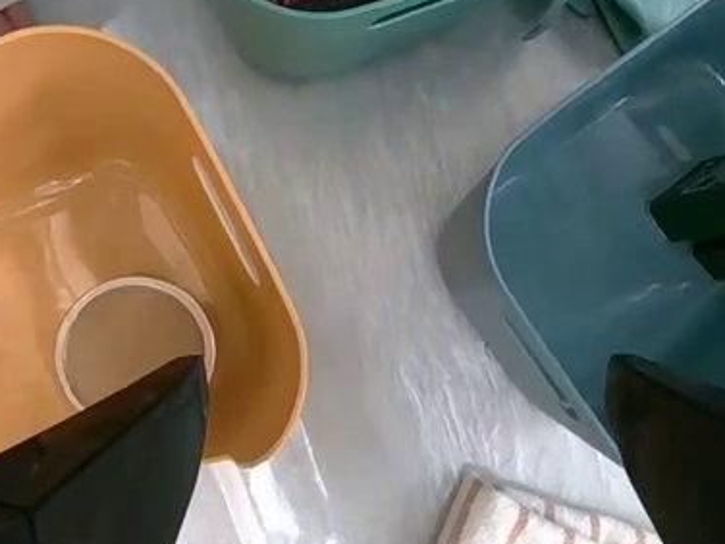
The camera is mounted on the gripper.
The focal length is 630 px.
Looking through the camera, the tan round jar at column 134, row 342 is about 23.8 centimeters away.
The straight-line distance between the tan round jar at column 134, row 342 and the spot at column 251, row 396 is 6.7 centimeters.
The 3D distance between the blue bin at column 596, row 272 and the spot at column 120, row 288 comes to 28.8 centimeters.
The distance of the spot at column 425, row 245 from the spot at column 220, row 37 is about 17.3 centimeters.
